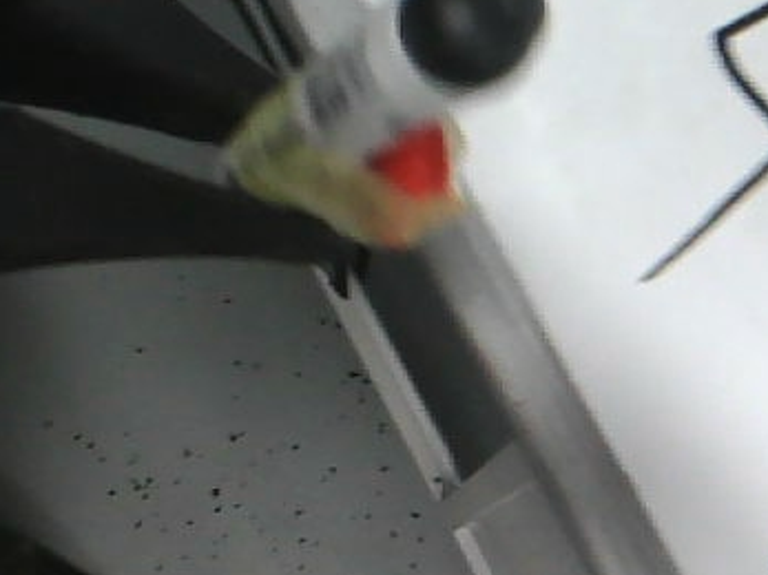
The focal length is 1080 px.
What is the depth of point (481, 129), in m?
0.269
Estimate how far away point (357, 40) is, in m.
0.132
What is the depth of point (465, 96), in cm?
12.1
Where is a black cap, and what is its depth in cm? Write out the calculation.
Position in the image: (474, 12)
Edges: (399, 23), (541, 23)
Apparent size = 541 - 399 = 142 px
Actual size ≈ 1.5 cm
Distance from the camera = focal length × actual size / apparent size = 1080 × 1.5 / 142 = 11.4 cm
